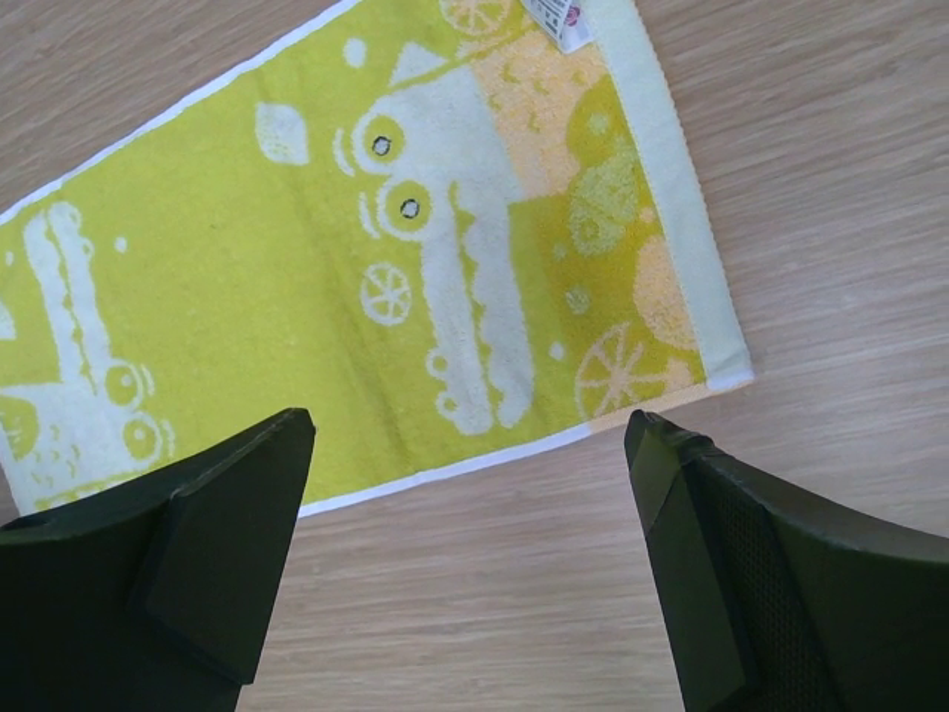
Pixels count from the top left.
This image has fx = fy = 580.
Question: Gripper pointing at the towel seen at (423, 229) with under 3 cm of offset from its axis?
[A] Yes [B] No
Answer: B

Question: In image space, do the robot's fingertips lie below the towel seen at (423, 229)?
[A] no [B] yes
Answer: B

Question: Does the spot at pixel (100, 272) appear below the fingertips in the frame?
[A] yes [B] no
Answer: B

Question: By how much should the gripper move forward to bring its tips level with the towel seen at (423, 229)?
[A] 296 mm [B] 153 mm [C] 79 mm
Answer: B

